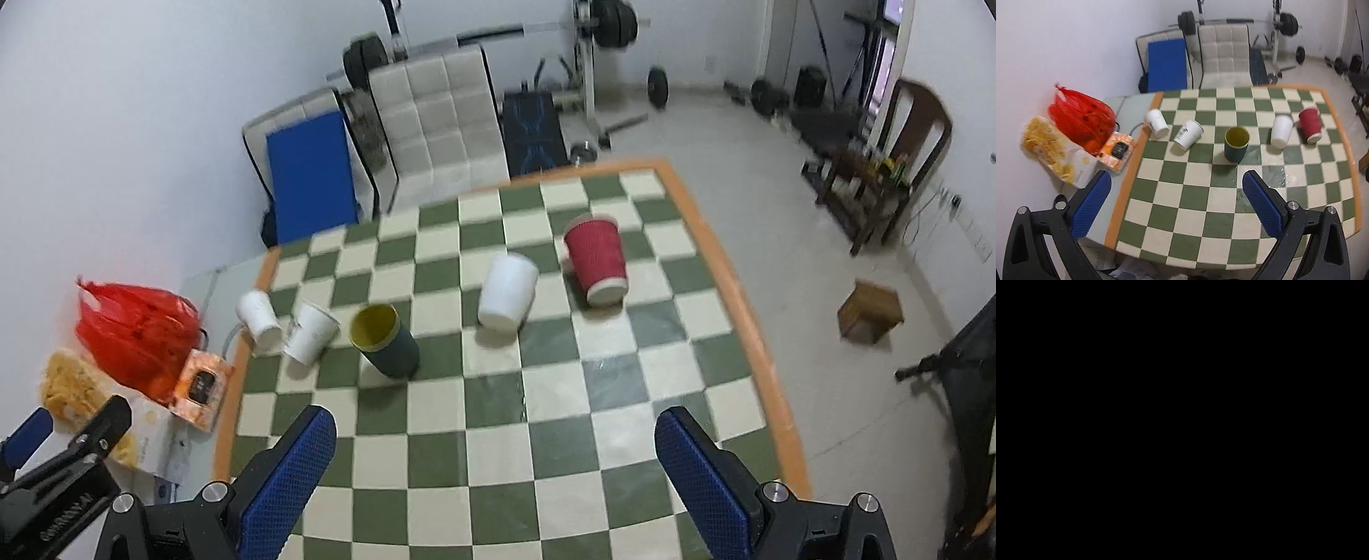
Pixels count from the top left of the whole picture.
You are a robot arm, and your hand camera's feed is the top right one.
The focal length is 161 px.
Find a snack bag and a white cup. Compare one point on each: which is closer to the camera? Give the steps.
Snack bag: at (1054, 151), depth ≈ 42.9 cm
White cup: at (1157, 122), depth ≈ 56.5 cm
Comparison: 42.9 < 56.5
Closer: snack bag
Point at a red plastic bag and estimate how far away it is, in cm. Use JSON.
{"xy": [1080, 114], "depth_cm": 52.3}
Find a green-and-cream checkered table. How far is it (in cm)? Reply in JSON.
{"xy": [1201, 208], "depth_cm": 40.3}
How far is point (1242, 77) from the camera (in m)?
1.172
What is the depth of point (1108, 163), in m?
0.503
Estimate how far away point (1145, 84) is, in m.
1.256
